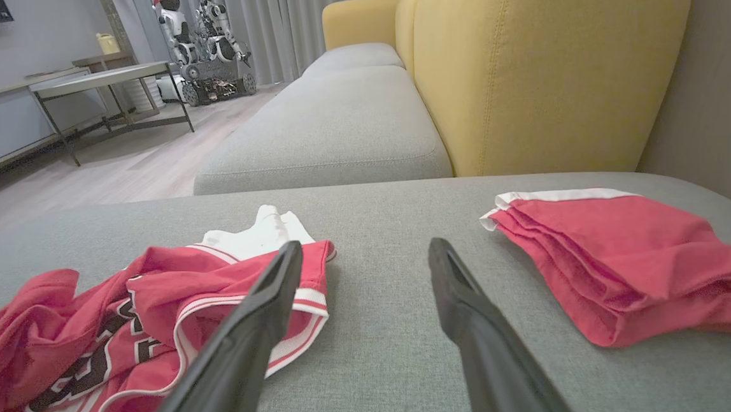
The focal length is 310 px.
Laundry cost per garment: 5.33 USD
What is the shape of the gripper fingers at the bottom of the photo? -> The gripper fingers are elongated and taper towards their tips.
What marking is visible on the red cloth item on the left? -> Dark lettering with white outlines
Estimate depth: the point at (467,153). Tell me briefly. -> Estimated at 0.60 m.
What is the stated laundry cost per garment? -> 5.33 USD
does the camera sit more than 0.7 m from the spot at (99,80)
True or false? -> true
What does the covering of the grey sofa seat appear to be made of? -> The covering of the grey seat appears to be made of woven fabric.
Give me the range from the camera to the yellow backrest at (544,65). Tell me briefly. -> 0.47 m.
